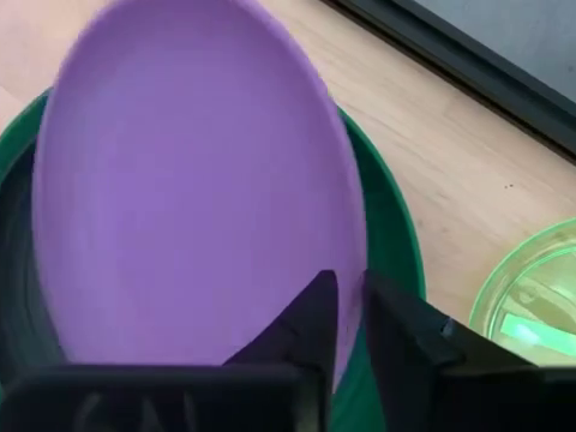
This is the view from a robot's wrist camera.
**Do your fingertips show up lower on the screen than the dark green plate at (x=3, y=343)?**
no

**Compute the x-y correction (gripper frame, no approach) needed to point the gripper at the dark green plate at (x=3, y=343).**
left: 18 cm, down: 8 cm

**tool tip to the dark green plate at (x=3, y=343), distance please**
approx. 22 cm

